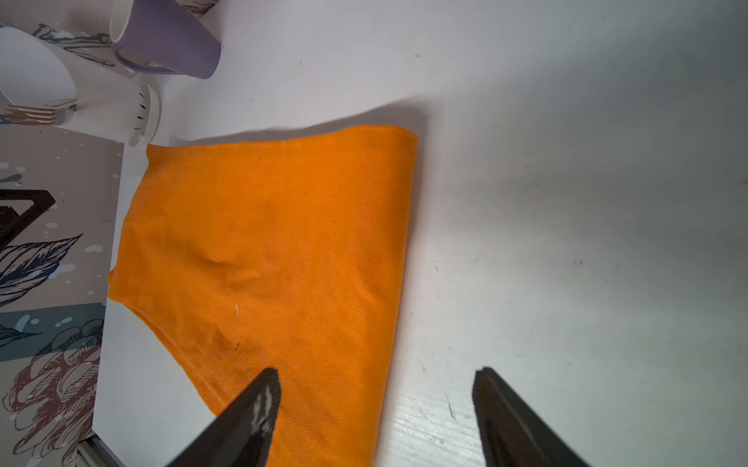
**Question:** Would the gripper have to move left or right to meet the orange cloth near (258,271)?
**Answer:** left

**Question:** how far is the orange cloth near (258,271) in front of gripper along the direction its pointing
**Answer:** 16 centimetres

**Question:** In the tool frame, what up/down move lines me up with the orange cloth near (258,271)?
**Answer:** 7 centimetres down

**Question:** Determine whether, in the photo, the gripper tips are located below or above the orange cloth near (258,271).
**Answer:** below

